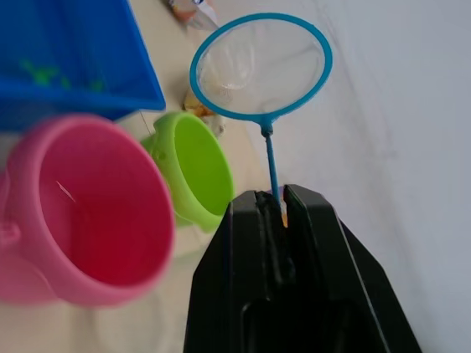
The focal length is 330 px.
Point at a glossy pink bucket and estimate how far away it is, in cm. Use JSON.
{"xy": [71, 226], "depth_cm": 24.0}
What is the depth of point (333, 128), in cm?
75.3
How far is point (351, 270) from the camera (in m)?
0.061
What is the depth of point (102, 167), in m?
0.227
